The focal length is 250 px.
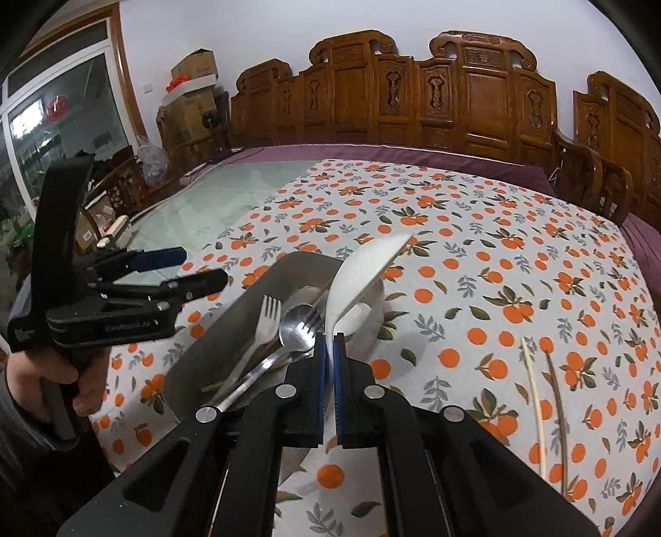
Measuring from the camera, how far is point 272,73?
4.135 ft

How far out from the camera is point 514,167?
0.784 metres

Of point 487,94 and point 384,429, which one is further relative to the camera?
point 487,94

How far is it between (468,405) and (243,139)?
2049mm

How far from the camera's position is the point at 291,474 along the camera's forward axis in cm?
15.8

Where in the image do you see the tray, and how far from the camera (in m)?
(223, 326), 0.229 m

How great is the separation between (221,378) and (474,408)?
241 mm

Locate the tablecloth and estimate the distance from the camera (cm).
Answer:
[475, 256], 30.4 cm

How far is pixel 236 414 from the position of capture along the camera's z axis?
0.234ft

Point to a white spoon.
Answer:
[364, 273]

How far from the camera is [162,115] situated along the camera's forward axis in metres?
1.368

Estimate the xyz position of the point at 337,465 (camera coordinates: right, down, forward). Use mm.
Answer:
(7, 146, 161)

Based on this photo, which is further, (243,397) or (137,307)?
(243,397)

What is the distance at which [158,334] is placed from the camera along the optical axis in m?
0.118

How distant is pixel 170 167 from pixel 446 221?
75.85 inches

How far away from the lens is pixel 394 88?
3.206ft

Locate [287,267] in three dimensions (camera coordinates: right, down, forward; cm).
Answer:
(-4.6, -1.2, 28.4)

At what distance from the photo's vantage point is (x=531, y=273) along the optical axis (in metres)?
0.262

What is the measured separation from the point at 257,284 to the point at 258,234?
203 millimetres

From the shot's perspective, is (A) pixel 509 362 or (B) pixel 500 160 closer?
(A) pixel 509 362
